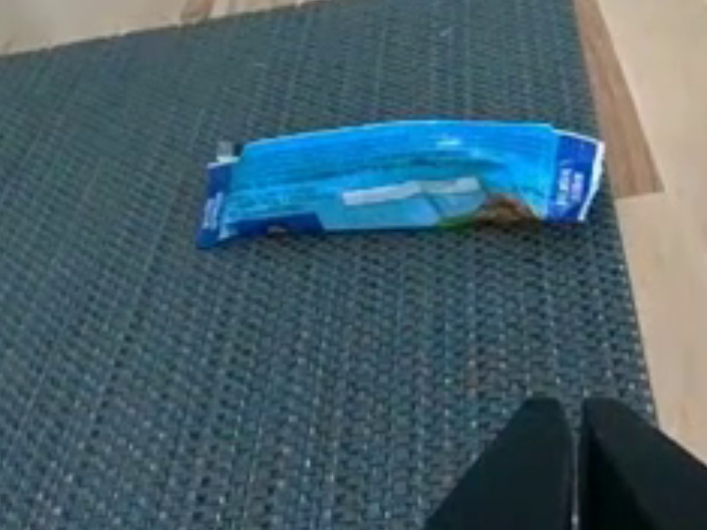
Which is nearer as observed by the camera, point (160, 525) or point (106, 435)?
point (160, 525)

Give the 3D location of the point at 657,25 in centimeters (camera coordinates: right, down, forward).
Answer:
(12.0, -9.4, 37.3)

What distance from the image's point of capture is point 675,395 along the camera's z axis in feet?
0.768

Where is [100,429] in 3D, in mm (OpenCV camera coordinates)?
(-68, 45, 279)

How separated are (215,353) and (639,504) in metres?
0.225

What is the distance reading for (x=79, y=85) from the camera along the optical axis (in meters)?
0.455

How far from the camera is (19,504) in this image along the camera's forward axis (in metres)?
0.265

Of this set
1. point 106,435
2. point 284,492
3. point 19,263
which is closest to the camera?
point 284,492

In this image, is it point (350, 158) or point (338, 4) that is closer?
point (350, 158)

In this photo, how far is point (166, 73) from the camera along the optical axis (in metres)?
0.442

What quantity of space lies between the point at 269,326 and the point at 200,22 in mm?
232

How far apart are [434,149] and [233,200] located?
0.235 feet

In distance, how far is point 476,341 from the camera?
26.6 cm

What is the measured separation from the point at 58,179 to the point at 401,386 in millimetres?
194

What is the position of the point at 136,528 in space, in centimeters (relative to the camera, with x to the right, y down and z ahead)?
(-5.2, 6.5, 24.8)

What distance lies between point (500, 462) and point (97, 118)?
0.367 meters

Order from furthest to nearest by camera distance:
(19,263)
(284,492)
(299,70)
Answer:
(299,70)
(19,263)
(284,492)

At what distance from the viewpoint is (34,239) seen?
36.4cm

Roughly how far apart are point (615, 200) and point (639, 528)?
0.237m

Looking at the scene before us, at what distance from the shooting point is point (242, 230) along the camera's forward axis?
1.074 ft

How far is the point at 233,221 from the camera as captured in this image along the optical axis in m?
0.325

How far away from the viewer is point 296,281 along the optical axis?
0.308 meters

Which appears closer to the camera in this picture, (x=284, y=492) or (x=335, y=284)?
(x=284, y=492)
